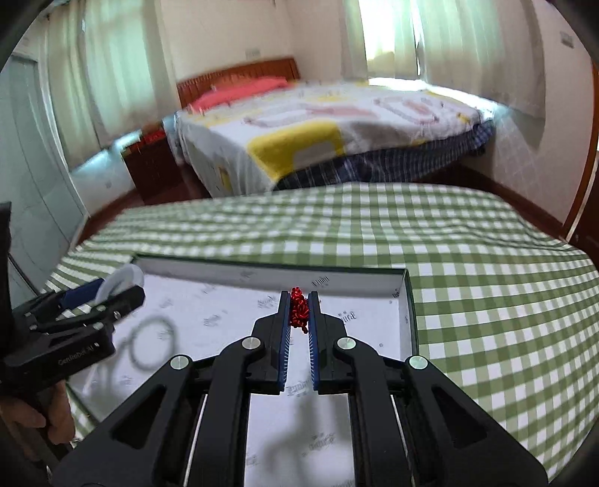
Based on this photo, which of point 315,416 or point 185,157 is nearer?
point 315,416

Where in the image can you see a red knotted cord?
(298, 310)

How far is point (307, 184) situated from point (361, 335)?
0.382 meters

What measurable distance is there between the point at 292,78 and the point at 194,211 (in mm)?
2584

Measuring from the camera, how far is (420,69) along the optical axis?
1.078 meters

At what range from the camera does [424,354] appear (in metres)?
0.154

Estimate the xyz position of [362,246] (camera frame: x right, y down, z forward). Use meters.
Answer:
(0.069, 0.005, 0.246)

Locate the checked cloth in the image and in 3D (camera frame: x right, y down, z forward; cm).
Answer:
(487, 285), at (20.2, 4.7, 18.4)

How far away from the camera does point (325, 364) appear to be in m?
0.071

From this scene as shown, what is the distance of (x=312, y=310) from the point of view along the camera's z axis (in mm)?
104

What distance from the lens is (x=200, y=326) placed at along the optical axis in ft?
0.673

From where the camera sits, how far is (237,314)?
0.212 meters

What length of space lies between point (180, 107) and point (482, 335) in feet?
8.176

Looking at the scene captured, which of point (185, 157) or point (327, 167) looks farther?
point (185, 157)

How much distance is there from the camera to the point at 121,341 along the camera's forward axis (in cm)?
19.3

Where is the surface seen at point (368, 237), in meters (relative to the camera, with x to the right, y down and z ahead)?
(0.080, -0.005, 0.260)

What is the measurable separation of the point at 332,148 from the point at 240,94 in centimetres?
164.1

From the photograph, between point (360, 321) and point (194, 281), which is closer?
point (360, 321)

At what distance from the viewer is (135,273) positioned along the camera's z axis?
18.0 centimetres
